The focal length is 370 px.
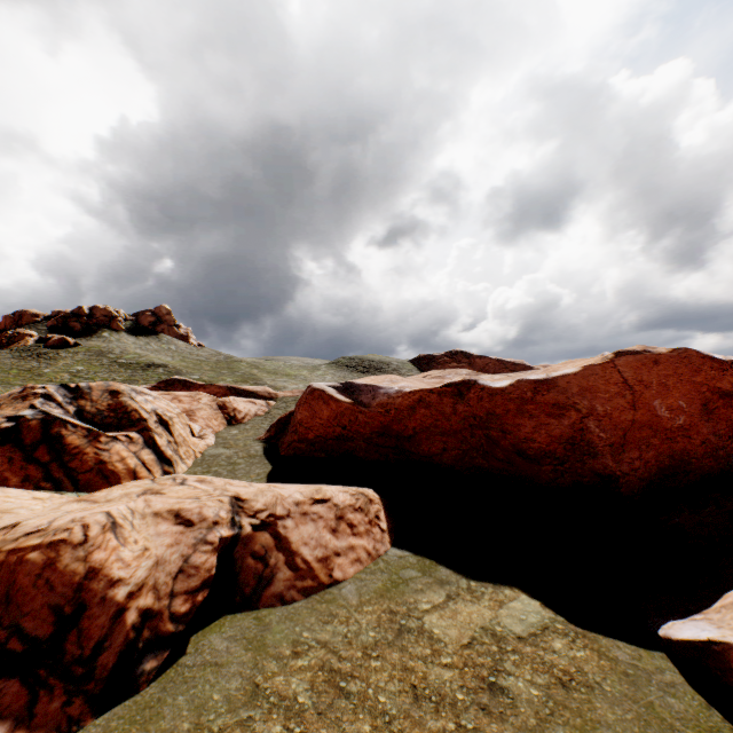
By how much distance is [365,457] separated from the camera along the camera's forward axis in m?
26.8

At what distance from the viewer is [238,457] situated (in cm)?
2672

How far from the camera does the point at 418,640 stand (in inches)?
462

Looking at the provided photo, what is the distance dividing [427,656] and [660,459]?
18.9m

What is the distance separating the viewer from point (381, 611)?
509 inches

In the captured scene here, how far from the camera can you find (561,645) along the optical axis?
11.8 metres

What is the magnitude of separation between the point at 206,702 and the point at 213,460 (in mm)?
18188

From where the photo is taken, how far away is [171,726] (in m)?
8.62

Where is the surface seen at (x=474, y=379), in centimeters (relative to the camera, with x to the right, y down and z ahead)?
(667, 81, 2258)

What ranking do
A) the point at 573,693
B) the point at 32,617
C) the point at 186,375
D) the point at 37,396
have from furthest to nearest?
the point at 186,375, the point at 37,396, the point at 573,693, the point at 32,617

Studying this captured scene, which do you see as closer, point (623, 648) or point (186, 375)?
point (623, 648)

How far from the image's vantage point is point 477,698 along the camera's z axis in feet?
32.7

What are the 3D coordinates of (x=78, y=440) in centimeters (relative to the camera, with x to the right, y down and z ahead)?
(-1502, 385, 1911)

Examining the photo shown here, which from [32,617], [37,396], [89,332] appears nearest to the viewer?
[32,617]

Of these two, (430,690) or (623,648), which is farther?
(623,648)

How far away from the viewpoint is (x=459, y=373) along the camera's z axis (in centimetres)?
3366

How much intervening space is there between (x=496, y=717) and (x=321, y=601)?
6.31 metres

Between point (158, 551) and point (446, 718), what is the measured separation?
925 centimetres

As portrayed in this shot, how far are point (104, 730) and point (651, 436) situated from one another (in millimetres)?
26105

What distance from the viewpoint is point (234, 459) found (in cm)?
2627

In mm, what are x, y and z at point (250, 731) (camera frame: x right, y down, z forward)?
(-2773, 8701, 8742)

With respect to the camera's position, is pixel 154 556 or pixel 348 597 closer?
pixel 154 556

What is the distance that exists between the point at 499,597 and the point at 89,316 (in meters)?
77.2
